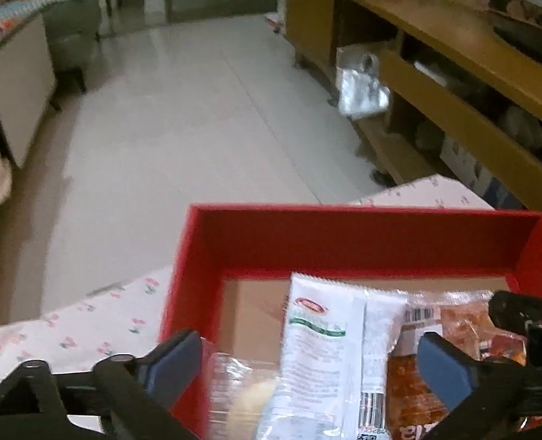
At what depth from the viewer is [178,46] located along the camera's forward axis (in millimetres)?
1819

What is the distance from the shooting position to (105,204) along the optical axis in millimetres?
886

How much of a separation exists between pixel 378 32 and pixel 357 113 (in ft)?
1.136

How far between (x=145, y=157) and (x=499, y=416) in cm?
105.4

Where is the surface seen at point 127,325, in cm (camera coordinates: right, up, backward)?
(-11.2, -7.9, -29.1)

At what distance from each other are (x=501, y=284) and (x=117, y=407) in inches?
13.18

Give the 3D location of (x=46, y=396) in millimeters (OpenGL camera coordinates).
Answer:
(-52, -38, -75)

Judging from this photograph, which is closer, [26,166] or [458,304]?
[458,304]

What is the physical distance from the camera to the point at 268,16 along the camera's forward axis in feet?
7.047

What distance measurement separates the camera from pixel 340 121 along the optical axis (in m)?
1.134

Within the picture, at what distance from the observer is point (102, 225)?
0.832 m

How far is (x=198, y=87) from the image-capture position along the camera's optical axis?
137.5 cm

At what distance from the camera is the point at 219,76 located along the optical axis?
1.451 m

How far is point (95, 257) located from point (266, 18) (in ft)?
6.209

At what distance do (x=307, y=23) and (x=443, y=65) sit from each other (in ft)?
2.451

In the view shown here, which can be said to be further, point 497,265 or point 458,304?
point 497,265

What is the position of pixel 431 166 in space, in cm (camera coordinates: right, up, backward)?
(30.5, 10.7, -73.1)

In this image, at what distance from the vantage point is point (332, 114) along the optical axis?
1173 mm

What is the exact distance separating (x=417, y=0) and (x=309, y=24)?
0.505 m

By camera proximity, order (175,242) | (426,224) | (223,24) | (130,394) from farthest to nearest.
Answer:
(223,24) → (175,242) → (426,224) → (130,394)

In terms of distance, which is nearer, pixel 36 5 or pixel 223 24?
pixel 36 5

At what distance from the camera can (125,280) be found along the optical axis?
2.333 ft

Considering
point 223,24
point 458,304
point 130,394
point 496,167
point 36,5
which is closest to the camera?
point 130,394
